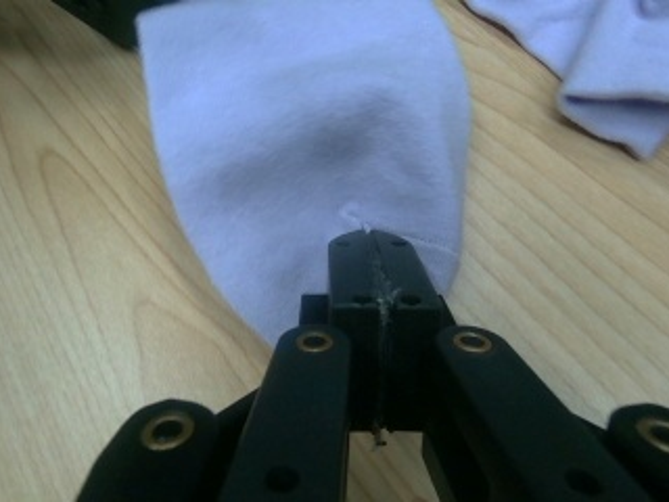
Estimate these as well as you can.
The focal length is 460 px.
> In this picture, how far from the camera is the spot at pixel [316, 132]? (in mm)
97
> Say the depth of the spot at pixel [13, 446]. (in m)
0.099
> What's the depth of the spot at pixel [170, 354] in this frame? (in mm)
108
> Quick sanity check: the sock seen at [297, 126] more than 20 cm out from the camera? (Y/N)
N
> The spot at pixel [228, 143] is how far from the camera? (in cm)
9.6
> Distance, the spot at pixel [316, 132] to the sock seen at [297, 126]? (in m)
0.004
